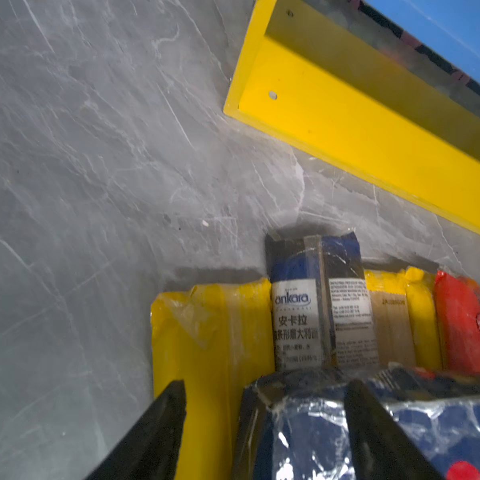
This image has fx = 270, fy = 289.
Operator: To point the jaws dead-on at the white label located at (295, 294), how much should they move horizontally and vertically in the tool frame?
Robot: 23 mm to the right and 39 mm down
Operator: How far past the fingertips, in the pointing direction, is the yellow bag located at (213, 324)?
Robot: 75 mm
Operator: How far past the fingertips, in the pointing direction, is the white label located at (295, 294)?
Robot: 107 mm
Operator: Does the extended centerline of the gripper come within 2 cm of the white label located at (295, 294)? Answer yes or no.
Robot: no
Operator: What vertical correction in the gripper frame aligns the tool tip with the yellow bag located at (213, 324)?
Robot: 37 mm down
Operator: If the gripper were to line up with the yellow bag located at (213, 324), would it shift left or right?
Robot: left
